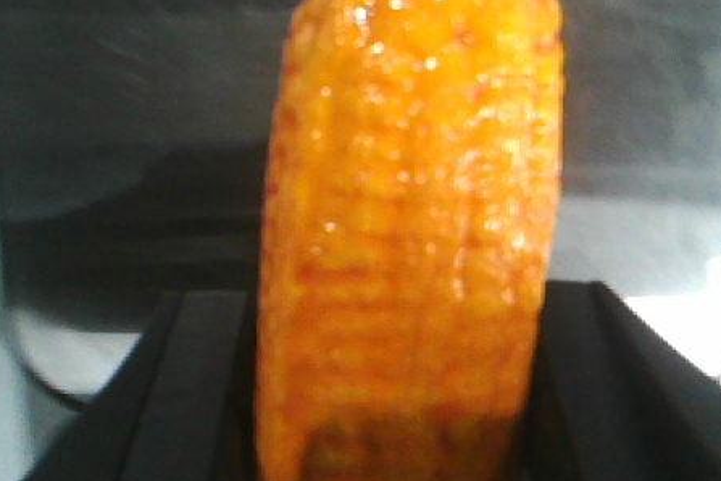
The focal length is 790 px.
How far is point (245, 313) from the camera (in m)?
0.10
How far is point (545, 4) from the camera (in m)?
0.10
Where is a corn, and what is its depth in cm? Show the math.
Location: (415, 160)
Endpoints: (267, 189), (555, 204)
Apparent size = √((555 − 267)² + (204 − 189)²) = 288 px
True size ≈ 3.5 cm
Distance = focal length × true size / apparent size = 790 × 3.5 / 288 = 9.6 cm
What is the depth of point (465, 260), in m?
0.09
